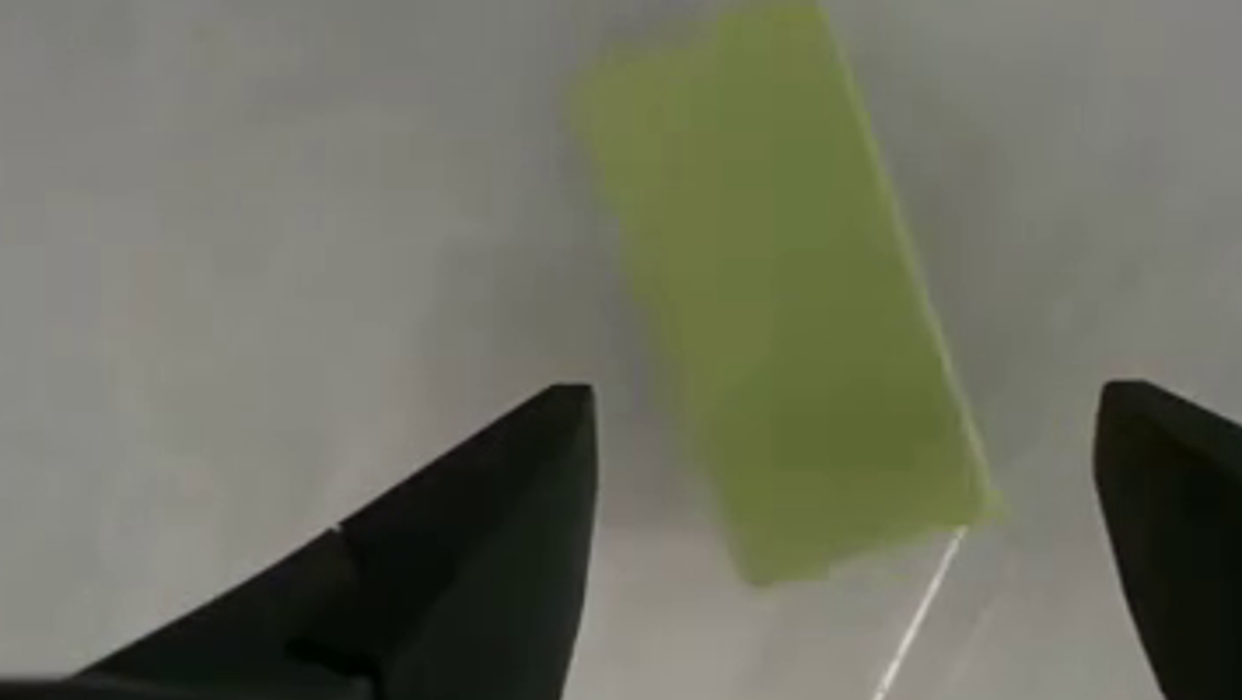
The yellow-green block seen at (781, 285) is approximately 29 mm in width.
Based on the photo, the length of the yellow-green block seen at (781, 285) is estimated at 59 mm.
